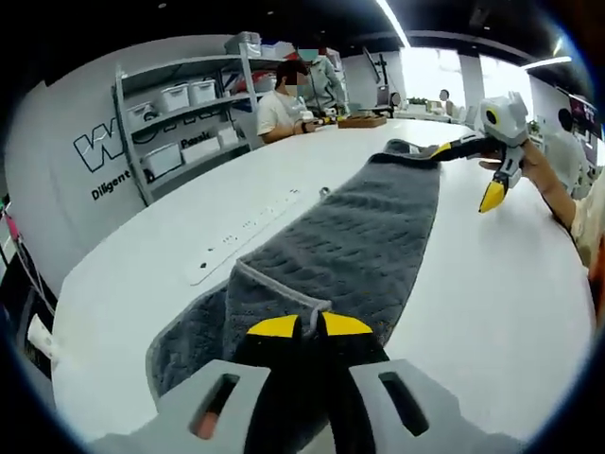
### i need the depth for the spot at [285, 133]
1.24 m

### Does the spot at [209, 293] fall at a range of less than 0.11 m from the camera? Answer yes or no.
no

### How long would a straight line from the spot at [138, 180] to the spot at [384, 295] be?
2.43 m

